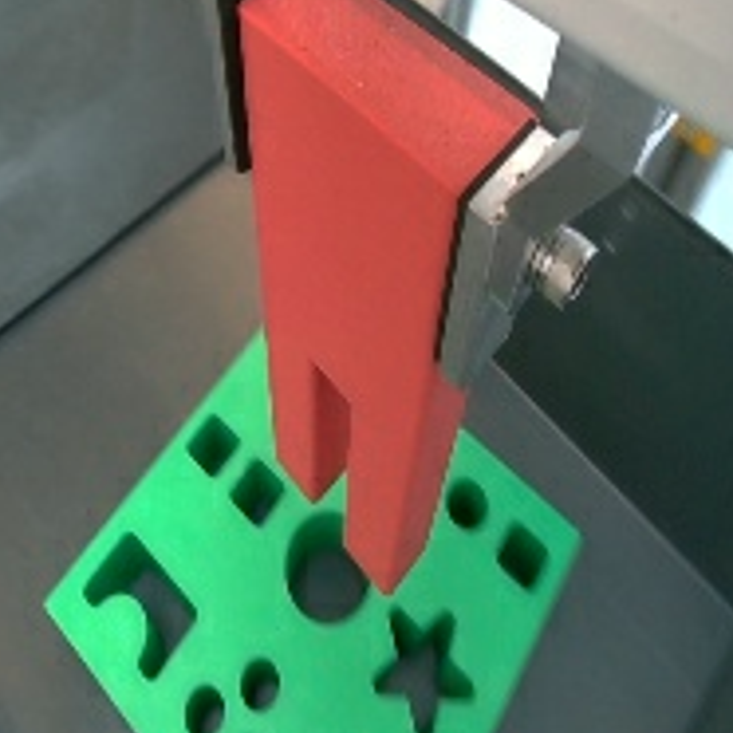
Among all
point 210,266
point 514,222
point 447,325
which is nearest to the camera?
point 514,222

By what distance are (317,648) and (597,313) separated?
24.5 centimetres

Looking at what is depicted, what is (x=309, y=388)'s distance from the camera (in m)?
0.197

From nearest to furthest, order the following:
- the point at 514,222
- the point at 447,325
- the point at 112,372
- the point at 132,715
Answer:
the point at 514,222 < the point at 447,325 < the point at 132,715 < the point at 112,372

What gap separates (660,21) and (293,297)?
118 mm

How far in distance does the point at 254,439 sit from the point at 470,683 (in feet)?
0.560

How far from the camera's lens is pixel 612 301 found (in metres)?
0.411

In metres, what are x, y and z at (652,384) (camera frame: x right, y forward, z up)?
(0.186, 0.411, -0.008)

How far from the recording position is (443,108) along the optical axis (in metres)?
0.118

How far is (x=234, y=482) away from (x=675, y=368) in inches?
11.14

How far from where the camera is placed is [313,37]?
126 millimetres

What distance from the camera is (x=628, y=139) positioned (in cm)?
9.2

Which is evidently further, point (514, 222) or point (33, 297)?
point (33, 297)

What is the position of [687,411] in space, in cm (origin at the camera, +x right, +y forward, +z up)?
(20.3, 40.2, -2.1)

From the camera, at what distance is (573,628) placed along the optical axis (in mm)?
412

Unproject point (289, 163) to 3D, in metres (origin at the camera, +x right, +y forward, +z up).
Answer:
(-0.018, 0.143, 0.036)

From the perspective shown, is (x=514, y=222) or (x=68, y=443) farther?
(x=68, y=443)

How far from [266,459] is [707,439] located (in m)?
0.279

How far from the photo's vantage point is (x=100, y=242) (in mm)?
508

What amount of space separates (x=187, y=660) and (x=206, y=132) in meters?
0.361

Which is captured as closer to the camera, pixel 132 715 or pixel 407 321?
pixel 407 321

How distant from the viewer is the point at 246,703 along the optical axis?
1.145ft

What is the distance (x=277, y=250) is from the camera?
167 millimetres
